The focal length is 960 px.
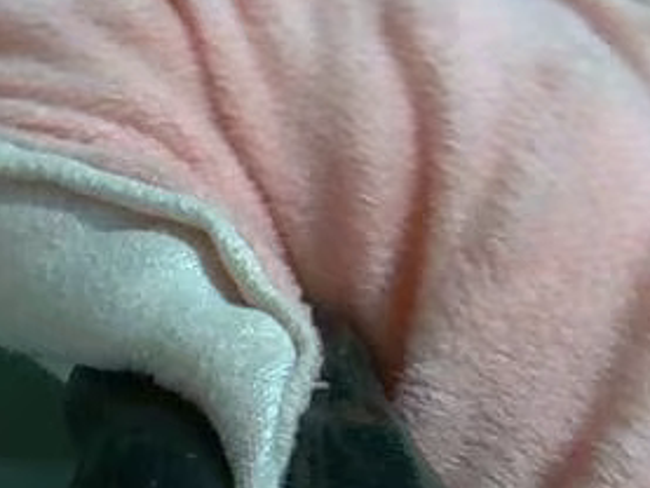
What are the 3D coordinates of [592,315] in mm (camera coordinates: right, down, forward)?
(26, 7, 98)

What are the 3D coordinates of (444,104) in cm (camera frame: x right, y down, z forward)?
(1.3, -1.5, 10.9)

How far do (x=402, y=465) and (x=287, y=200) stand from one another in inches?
1.62

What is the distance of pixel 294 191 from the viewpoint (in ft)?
0.342

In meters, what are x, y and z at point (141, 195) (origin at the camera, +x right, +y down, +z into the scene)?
(-0.016, -0.004, 0.085)

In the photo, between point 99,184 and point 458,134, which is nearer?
point 99,184

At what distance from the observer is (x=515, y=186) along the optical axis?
10.5cm

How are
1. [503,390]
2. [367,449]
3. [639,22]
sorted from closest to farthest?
[367,449], [503,390], [639,22]

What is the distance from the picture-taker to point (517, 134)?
0.109m

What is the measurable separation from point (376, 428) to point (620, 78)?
76 mm

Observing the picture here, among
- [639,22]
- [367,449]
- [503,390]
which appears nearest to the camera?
[367,449]

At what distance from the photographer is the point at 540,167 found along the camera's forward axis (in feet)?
0.352

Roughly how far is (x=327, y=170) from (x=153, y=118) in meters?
0.019

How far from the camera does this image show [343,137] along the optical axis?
4.19 inches

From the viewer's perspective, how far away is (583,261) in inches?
3.99

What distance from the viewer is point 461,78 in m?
0.113

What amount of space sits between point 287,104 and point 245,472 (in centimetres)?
5.2

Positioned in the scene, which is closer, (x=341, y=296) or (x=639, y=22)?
(x=341, y=296)

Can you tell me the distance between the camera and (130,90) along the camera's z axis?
0.102 metres

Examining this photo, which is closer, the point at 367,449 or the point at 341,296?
the point at 367,449

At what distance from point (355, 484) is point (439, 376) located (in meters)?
0.029

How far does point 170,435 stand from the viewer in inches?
2.67
